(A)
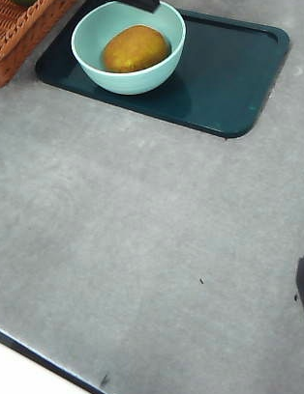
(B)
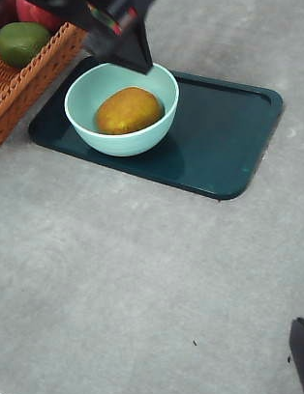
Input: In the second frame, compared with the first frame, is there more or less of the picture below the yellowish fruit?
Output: Less.
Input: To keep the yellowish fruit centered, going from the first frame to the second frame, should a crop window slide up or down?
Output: Down.
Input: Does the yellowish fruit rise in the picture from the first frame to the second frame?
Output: No.
